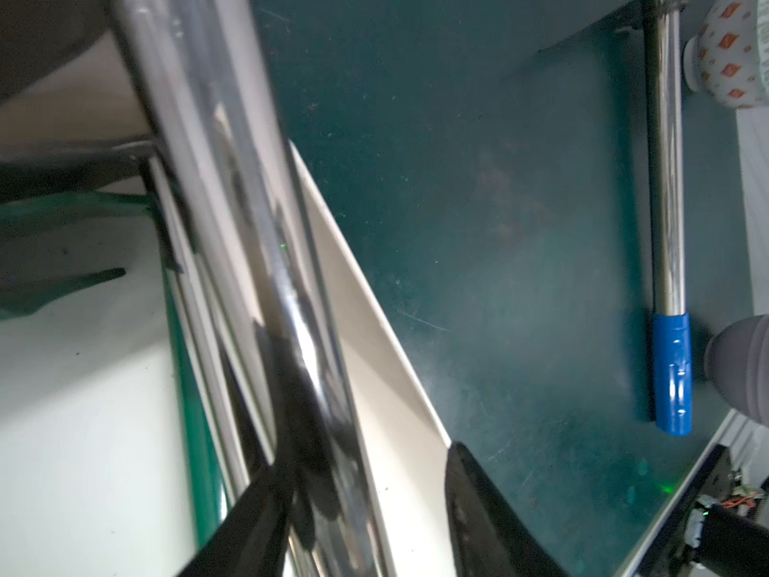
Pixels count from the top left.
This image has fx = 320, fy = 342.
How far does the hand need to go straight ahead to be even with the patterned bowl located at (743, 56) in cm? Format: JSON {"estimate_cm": 25}
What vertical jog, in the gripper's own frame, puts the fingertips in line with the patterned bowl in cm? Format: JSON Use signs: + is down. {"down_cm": -12}
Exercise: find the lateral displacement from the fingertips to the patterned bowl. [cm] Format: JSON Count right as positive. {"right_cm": 30}
